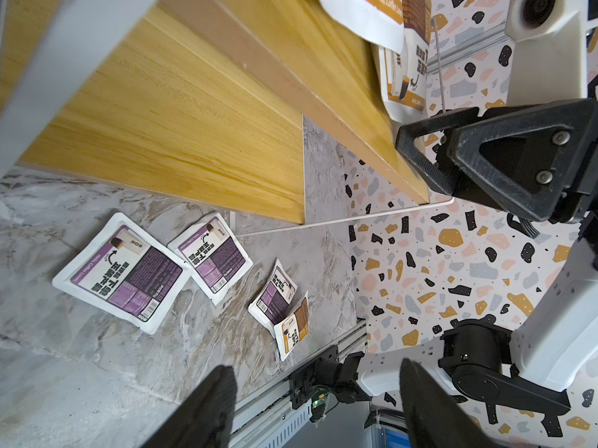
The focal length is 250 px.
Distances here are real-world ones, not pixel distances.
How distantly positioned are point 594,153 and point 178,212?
1.438 ft

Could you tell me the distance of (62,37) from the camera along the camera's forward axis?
72 mm

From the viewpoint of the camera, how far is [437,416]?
0.207 feet

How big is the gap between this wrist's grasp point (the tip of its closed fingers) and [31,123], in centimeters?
14.7

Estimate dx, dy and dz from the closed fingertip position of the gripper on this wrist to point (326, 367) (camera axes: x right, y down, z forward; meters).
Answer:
(0.059, 0.268, 0.492)

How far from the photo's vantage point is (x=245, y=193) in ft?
0.957

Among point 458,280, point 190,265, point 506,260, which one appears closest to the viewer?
point 190,265

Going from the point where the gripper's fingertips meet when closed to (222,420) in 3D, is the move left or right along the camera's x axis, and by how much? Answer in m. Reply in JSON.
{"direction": "left", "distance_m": 0.032}

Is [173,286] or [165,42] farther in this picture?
[173,286]

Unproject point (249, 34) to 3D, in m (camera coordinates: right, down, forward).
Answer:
(-0.014, -0.051, 0.076)

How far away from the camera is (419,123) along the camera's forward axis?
17.4cm

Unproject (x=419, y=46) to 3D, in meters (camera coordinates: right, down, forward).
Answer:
(0.077, -0.106, 0.158)

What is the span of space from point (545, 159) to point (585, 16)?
0.074m

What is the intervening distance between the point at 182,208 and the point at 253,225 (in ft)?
0.464

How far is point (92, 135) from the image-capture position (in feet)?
0.626

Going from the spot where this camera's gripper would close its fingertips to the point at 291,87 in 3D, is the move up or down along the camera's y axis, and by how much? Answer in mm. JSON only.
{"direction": "up", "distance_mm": 101}

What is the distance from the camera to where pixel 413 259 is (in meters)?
0.772

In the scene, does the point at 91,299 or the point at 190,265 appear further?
the point at 190,265

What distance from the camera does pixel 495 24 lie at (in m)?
0.621

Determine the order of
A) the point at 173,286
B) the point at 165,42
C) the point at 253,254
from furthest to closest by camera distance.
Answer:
1. the point at 253,254
2. the point at 173,286
3. the point at 165,42

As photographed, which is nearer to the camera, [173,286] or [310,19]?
[310,19]

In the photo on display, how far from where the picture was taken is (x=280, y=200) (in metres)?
0.339

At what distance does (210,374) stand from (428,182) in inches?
7.54

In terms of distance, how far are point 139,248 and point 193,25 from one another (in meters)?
0.334

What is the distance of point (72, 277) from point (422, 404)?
36.0cm

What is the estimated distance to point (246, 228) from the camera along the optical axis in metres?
0.498

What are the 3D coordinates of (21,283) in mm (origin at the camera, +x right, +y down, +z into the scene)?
(-274, 55, 271)
